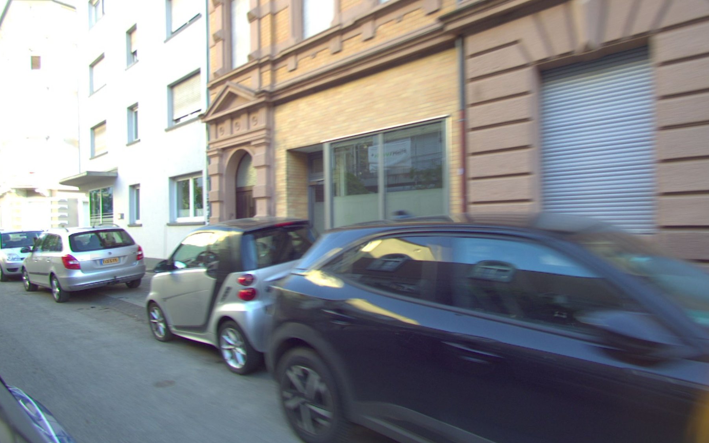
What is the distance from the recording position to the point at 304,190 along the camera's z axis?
8775mm

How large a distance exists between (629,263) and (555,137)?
3.85 m

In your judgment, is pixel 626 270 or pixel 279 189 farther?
pixel 279 189

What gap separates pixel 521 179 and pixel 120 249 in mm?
7949

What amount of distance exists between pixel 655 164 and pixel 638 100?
29.2 inches

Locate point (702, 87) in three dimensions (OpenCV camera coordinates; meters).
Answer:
(3.43, -1.29, 3.87)

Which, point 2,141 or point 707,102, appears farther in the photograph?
point 2,141

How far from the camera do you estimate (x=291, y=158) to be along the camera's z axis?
8.51m

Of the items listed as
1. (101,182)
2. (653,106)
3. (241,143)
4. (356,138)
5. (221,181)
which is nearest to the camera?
(653,106)

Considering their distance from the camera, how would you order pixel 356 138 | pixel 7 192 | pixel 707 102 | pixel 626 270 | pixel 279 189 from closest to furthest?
pixel 626 270, pixel 707 102, pixel 356 138, pixel 279 189, pixel 7 192

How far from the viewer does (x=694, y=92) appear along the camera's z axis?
3938 mm

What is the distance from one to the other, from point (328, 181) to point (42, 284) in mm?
6752

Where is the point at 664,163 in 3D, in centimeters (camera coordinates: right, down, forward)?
(335, -61, 424)

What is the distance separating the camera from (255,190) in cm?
968

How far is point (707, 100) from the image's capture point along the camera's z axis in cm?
385

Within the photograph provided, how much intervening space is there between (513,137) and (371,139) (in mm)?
2933

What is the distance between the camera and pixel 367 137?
7264 mm

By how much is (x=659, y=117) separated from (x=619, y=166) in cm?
62

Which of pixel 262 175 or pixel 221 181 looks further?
pixel 221 181

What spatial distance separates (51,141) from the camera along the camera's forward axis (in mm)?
27852

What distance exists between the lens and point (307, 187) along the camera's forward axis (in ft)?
29.1

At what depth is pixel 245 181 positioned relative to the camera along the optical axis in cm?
1025

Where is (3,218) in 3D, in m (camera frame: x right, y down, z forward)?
(-28.74, -0.23, 32.46)
